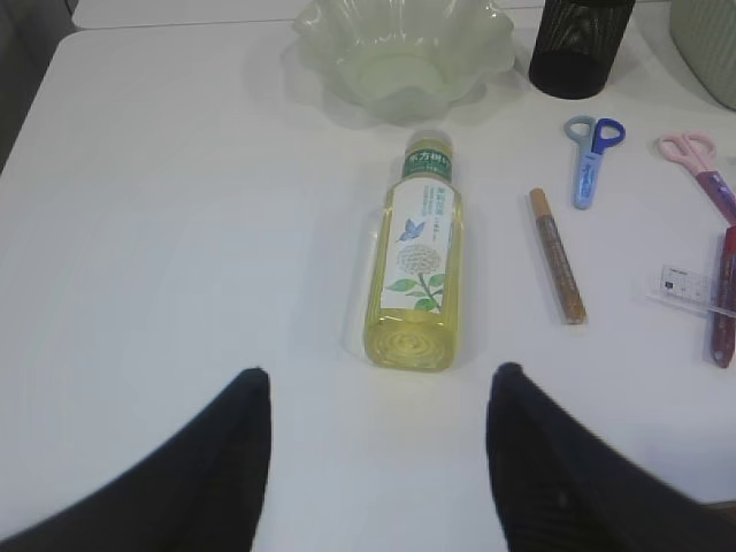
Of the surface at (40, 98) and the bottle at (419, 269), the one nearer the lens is the bottle at (419, 269).
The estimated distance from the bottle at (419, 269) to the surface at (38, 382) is 27cm.
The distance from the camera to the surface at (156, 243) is 46cm.
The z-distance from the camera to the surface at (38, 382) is 38cm.
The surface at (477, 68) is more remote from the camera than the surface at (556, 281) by 14cm.
